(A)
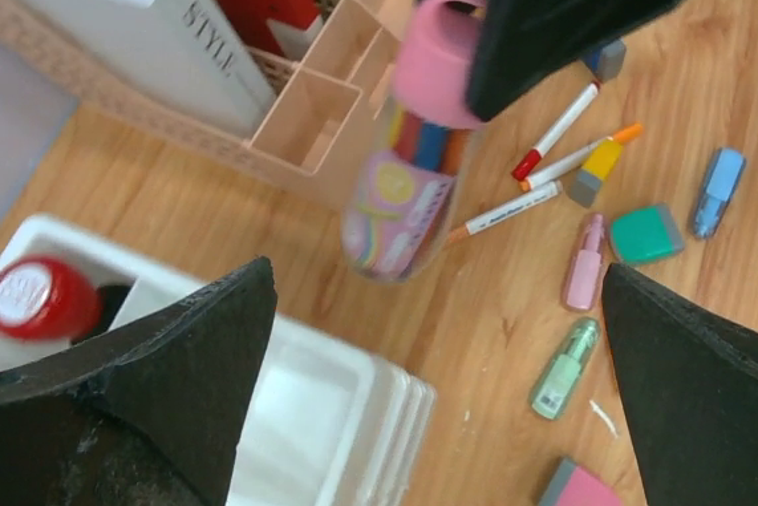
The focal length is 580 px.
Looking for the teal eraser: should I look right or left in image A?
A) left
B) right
B

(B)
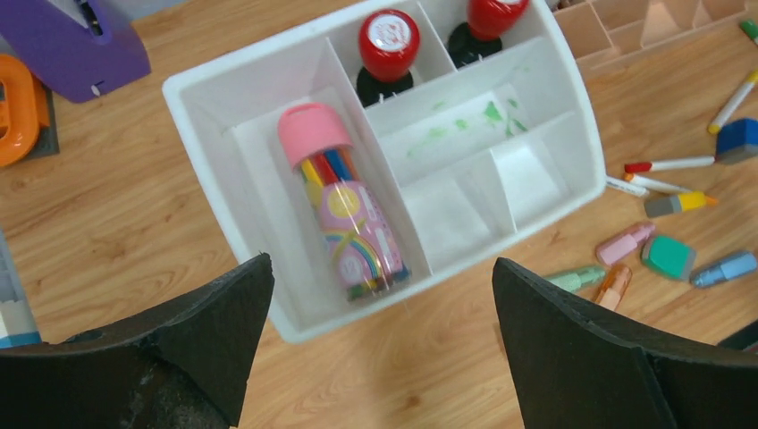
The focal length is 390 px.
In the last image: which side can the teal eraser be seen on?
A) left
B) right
B

